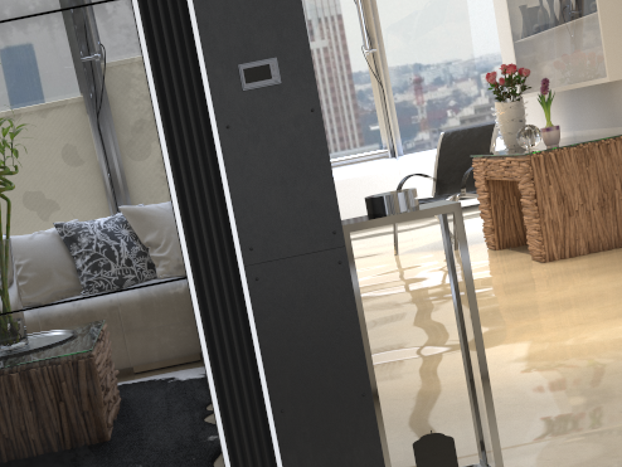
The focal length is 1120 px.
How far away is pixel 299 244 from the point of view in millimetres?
3137

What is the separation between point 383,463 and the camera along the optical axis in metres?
3.20

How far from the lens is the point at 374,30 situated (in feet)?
41.2

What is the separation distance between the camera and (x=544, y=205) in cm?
775

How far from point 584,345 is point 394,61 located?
832 cm

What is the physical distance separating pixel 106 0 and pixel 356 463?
4.82 feet

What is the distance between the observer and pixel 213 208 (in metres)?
3.11

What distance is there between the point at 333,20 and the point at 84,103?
10.1 metres

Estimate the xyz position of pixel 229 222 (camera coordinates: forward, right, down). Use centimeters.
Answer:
(311, -23, -3)

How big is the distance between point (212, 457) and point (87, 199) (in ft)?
2.66

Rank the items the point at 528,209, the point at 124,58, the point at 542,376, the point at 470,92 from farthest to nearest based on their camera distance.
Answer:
the point at 470,92, the point at 528,209, the point at 542,376, the point at 124,58

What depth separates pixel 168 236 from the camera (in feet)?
10.1

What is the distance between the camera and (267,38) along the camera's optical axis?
3.09 metres

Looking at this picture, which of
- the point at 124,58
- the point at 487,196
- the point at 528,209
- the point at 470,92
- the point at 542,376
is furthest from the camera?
the point at 470,92

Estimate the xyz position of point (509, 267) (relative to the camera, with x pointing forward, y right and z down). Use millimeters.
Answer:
(7871, 1365, 242)

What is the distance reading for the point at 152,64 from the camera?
10.1 ft

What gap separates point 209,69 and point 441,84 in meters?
10.2

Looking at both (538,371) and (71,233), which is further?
(538,371)

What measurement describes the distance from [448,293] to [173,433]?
886 mm

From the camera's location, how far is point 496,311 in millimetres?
6277

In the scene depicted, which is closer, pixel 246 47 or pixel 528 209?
pixel 246 47

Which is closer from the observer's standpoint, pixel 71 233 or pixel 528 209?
pixel 71 233

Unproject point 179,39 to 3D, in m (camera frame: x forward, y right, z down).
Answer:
(3.08, -0.36, -0.53)
